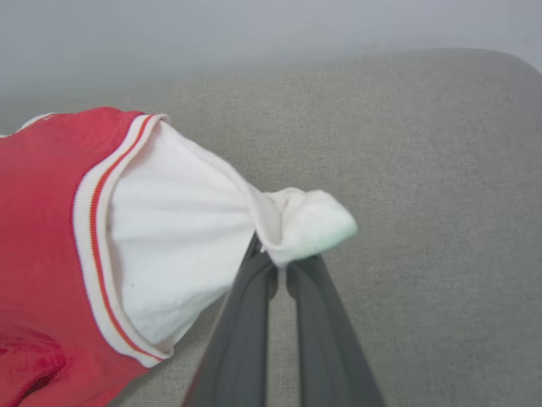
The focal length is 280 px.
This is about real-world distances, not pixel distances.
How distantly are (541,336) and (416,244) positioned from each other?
0.346ft

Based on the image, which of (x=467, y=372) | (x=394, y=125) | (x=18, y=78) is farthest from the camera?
(x=18, y=78)

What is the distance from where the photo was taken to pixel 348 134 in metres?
0.28

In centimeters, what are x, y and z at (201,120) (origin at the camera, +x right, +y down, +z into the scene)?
(-7.8, -9.4, 31.1)

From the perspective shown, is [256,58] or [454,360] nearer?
[454,360]

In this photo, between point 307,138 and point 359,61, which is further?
point 359,61

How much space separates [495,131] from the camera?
26.4 cm

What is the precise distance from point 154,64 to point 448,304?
2.011 feet

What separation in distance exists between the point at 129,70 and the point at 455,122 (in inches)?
23.05

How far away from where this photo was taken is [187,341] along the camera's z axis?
0.21 m

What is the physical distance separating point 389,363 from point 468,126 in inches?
9.39

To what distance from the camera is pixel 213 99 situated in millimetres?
329

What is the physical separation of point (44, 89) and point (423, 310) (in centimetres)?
81.0

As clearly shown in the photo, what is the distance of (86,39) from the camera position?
19.53 inches

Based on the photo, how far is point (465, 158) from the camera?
25.3 cm

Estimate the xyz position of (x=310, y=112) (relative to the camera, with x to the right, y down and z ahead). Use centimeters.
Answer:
(4.3, -10.0, 29.8)

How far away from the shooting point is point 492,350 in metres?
0.19

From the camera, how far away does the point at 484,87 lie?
295 millimetres

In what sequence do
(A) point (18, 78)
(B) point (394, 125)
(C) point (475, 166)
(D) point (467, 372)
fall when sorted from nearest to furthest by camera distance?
(D) point (467, 372), (C) point (475, 166), (B) point (394, 125), (A) point (18, 78)

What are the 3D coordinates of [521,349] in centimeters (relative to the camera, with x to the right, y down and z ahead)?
(17.8, 10.4, 18.4)

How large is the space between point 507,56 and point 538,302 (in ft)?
1.02

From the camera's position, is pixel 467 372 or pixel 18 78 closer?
pixel 467 372

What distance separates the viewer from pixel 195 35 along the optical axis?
489 mm
